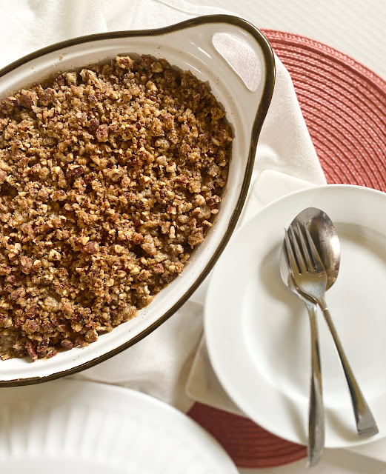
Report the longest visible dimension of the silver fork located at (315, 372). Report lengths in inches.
6.8 inches
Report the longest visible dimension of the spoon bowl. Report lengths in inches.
2.4 inches
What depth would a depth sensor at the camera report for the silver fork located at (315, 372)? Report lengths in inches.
21.4 inches
